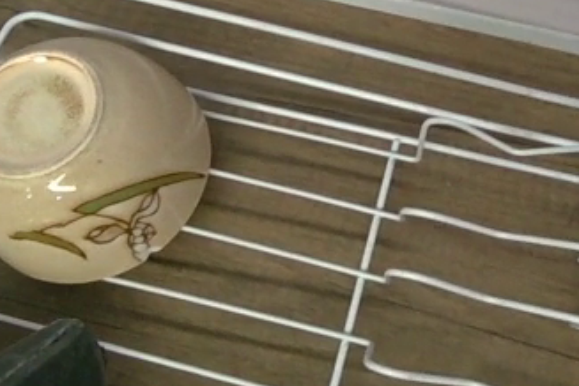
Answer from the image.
To line up with the cream bowl seen at (78, 146), should the gripper slide right or left?
left
Across the image, toward the cream bowl seen at (78, 146), which way does the rack seen at (397, 133) need to go? Left or right?
left
